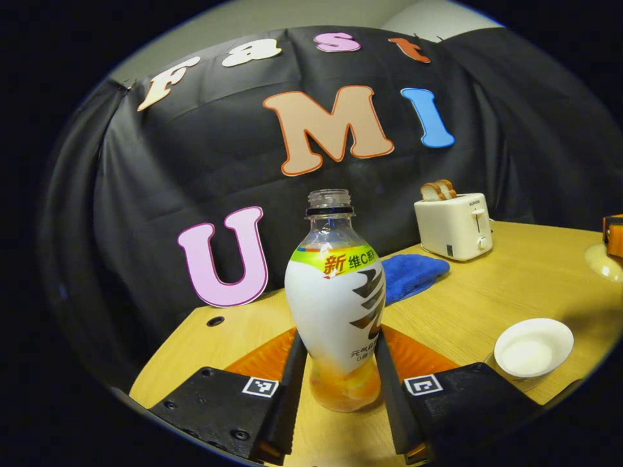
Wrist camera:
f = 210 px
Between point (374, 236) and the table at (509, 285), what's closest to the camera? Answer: the table at (509, 285)
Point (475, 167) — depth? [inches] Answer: 22.7 in
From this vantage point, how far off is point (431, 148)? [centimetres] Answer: 57.8 cm
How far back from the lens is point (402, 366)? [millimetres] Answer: 74 mm
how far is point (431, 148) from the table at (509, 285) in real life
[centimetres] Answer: 57.5 cm
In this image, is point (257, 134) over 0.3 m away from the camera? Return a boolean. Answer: true
